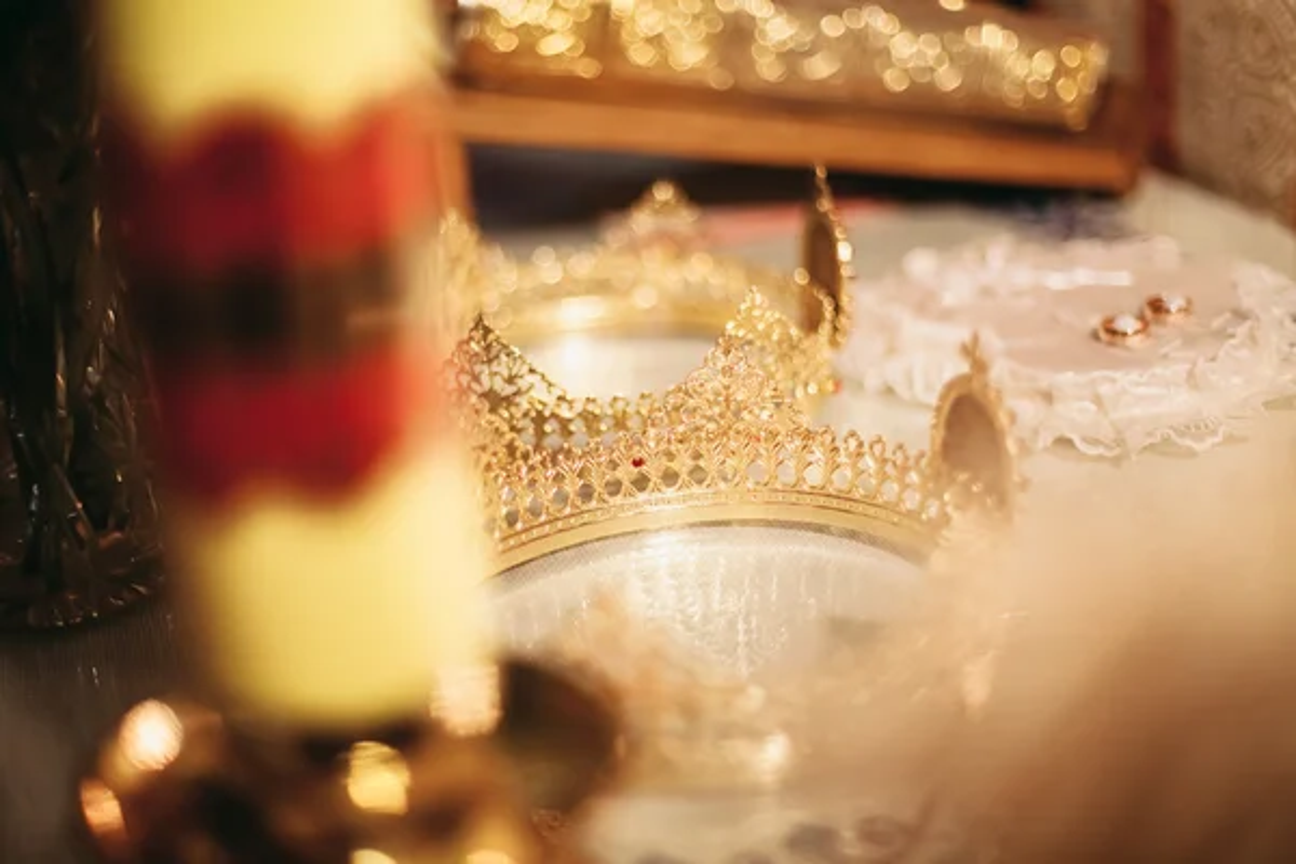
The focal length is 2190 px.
Along the viewing axis, the wooden frame at [817, 135] lies beyond the gold crown at [716, 454] by 32 cm.
From where the picture was taken, the yellow candle at [338, 595] is about 48 cm away.
From the look of it, the spot at pixel [281, 685] is 48 cm from the camera.
The offset in depth of the spot at pixel [521, 113] relative to the spot at pixel [217, 14] is 52 cm.
The depth of the spot at pixel [236, 463] is 47 cm.
Measured in 3D, the distance from the yellow candle at [338, 595] to the wooden frame at [817, 135] is 55 cm.
